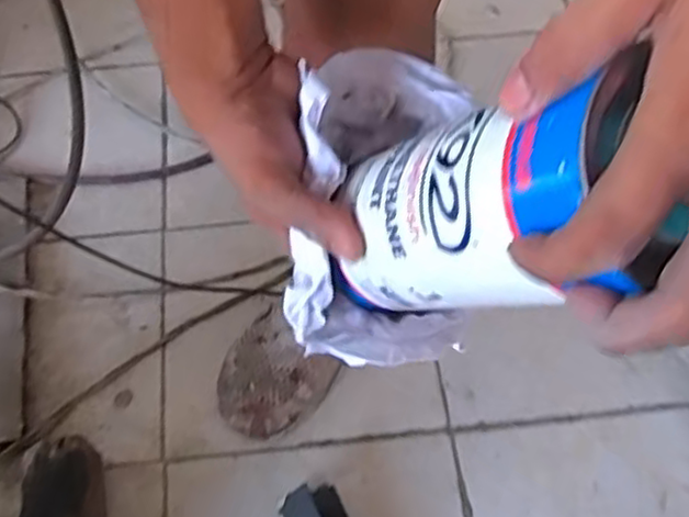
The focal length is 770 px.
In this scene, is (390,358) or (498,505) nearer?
(390,358)

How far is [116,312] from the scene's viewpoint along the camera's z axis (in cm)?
89.5

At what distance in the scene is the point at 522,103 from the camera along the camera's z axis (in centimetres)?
25.4

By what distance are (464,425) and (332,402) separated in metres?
0.14

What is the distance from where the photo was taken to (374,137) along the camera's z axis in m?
0.43

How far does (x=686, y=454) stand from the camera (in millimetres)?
794

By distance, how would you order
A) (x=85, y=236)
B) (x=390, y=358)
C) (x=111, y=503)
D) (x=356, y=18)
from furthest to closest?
1. (x=85, y=236)
2. (x=111, y=503)
3. (x=356, y=18)
4. (x=390, y=358)

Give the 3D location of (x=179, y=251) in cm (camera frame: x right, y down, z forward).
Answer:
(-20.4, -0.6, 95.4)

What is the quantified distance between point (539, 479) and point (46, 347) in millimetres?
560

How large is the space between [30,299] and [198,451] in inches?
10.77

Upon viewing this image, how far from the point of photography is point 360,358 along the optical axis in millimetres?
399

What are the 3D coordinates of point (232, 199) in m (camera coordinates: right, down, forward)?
(-0.144, -0.074, 0.993)

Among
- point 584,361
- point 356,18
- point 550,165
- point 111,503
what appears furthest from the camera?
point 584,361

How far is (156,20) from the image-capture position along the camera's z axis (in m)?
0.38

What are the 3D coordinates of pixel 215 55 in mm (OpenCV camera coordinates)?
(-63, -99, 388)

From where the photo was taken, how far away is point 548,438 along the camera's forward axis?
0.80m

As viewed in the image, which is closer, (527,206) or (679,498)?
(527,206)

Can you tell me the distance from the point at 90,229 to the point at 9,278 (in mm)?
112

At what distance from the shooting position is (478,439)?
0.80 meters

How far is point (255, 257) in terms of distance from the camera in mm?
938

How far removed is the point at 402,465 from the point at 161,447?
256mm

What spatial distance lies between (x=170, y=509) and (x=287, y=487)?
0.12 m

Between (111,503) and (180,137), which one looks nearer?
(111,503)
